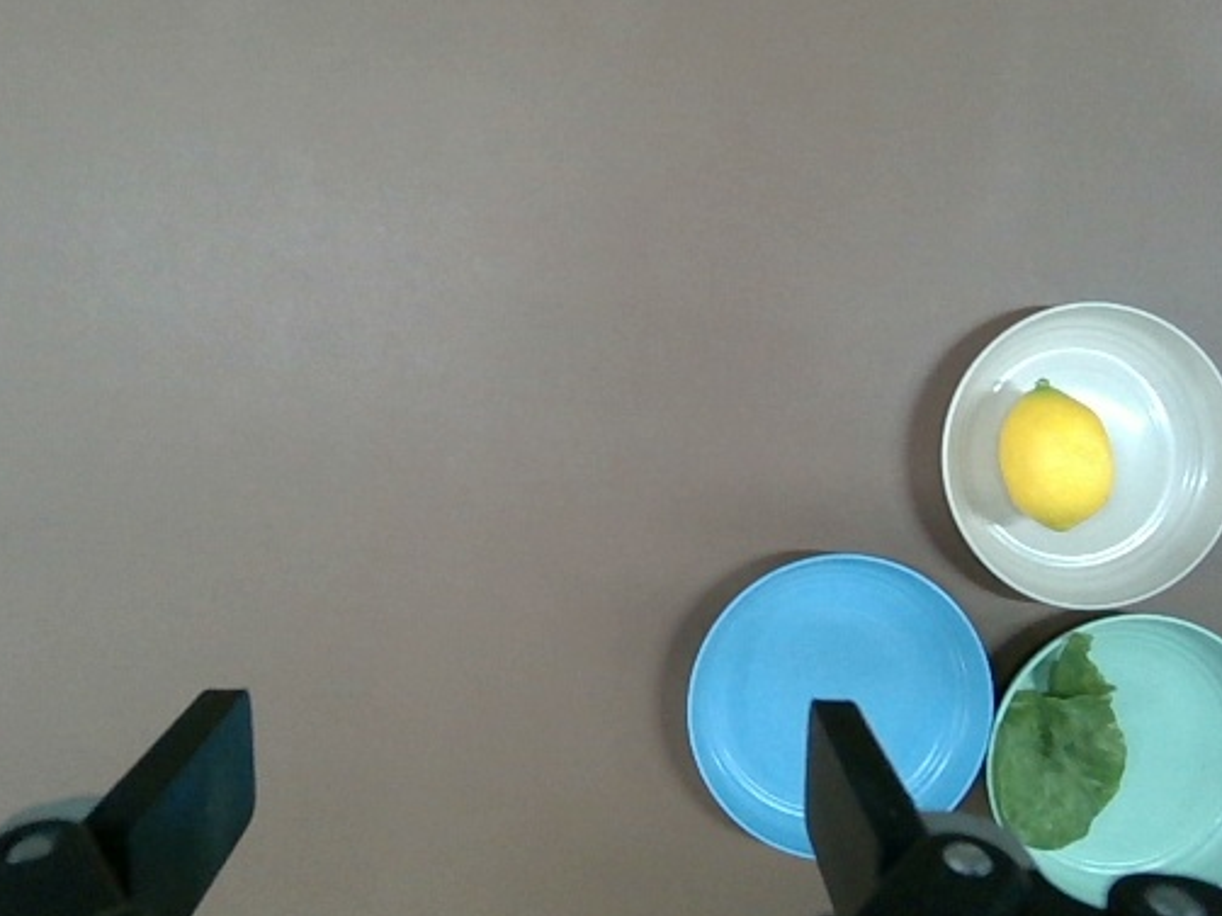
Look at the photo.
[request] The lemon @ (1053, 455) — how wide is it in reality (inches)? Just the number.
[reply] 2.8
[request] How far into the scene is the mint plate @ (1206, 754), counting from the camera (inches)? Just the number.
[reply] 24.5
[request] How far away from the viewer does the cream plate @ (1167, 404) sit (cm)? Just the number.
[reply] 61.8
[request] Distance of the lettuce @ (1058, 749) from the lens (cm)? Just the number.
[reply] 61.2
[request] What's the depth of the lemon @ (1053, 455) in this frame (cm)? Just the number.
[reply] 57.0
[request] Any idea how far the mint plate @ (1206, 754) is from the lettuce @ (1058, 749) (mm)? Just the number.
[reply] 107
